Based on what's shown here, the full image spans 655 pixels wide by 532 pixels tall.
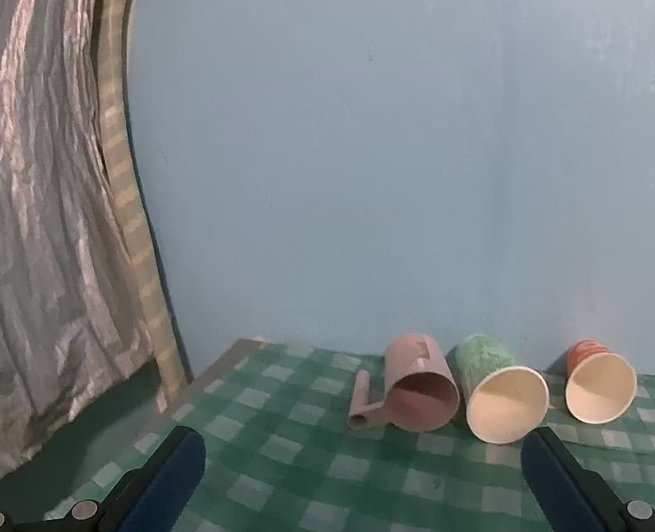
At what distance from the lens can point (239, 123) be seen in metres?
0.49

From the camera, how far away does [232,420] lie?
1.220 feet

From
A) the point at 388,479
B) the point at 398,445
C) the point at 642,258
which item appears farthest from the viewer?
the point at 642,258

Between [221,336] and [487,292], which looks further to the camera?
[221,336]

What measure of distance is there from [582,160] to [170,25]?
61.9cm

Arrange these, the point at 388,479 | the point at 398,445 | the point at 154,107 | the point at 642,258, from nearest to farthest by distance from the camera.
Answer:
1. the point at 388,479
2. the point at 398,445
3. the point at 642,258
4. the point at 154,107

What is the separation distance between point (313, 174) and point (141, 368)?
408 mm

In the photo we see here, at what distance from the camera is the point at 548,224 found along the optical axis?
40.3 centimetres

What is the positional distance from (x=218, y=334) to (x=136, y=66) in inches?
18.83

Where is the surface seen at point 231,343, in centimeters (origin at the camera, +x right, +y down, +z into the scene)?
(-15.4, 12.0, 58.6)

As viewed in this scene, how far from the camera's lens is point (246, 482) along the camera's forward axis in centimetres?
28.7

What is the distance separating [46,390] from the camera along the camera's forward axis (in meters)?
0.38

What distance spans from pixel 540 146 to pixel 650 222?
0.18 m

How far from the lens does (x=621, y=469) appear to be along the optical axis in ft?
0.82

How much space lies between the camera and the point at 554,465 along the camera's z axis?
0.07 metres

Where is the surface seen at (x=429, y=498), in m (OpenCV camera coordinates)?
(0.082, 0.190, 0.261)

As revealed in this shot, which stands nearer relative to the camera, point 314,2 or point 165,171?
point 314,2

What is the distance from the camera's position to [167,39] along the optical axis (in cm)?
49.0

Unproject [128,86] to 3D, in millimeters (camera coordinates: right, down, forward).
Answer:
(-339, -313, 530)

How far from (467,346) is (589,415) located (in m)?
0.17

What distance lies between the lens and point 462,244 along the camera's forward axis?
17.44 inches

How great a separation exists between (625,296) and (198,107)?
647mm

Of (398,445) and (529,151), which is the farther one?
(529,151)
